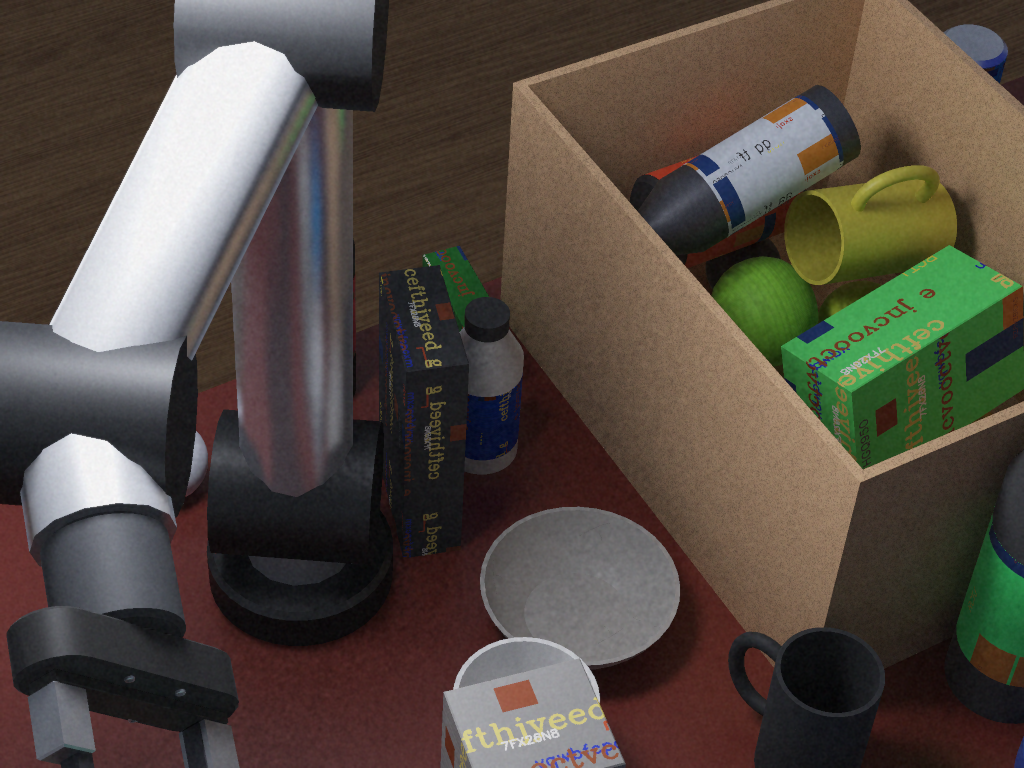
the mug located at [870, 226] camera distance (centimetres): 148
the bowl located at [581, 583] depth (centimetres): 143
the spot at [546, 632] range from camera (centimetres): 140
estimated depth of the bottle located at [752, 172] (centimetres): 145
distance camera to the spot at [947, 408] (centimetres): 146
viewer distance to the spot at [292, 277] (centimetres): 119
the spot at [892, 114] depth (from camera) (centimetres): 158
